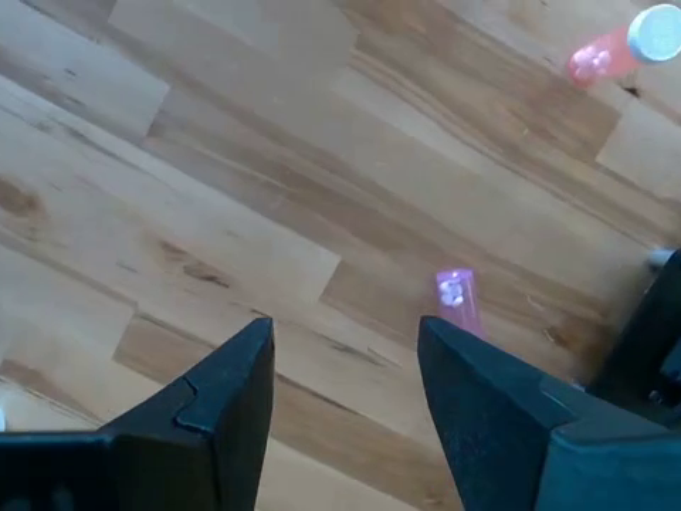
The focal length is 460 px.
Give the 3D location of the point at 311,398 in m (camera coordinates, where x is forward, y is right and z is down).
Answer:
(0.311, -0.020, 0.097)

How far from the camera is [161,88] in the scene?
274 mm

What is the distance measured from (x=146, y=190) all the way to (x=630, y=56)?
281mm

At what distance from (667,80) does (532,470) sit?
33.2 cm

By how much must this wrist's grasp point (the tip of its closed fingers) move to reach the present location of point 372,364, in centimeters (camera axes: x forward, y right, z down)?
(20.2, 1.8, 5.4)

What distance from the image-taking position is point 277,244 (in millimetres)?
294

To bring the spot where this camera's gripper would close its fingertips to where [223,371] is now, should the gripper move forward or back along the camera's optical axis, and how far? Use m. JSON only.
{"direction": "back", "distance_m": 0.035}

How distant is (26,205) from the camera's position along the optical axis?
0.28m

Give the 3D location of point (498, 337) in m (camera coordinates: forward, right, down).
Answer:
(0.318, 0.106, 0.055)

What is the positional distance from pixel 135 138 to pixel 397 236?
0.578 feet

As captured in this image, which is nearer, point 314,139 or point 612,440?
point 612,440

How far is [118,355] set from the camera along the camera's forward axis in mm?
294

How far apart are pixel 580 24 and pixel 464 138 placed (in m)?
0.10

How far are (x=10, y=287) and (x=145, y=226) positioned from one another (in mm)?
97

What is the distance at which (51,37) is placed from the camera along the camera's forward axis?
0.863 feet

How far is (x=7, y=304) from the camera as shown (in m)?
0.28

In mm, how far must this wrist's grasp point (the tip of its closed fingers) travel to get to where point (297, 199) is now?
192

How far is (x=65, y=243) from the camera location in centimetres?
28.1

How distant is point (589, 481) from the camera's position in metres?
0.05

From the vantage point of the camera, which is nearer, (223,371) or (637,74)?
(223,371)

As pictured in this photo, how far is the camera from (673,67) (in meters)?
0.30

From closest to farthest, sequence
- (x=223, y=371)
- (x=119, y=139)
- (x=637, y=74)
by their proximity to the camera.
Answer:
(x=223, y=371) < (x=119, y=139) < (x=637, y=74)

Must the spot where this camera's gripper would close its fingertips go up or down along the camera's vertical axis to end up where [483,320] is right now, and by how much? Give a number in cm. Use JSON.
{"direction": "down", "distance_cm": 2.5}

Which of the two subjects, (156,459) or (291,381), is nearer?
(156,459)

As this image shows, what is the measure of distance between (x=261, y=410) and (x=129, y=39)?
26.7cm

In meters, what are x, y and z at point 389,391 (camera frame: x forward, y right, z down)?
(0.316, 0.033, 0.092)

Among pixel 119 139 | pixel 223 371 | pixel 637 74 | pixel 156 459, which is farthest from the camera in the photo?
pixel 637 74
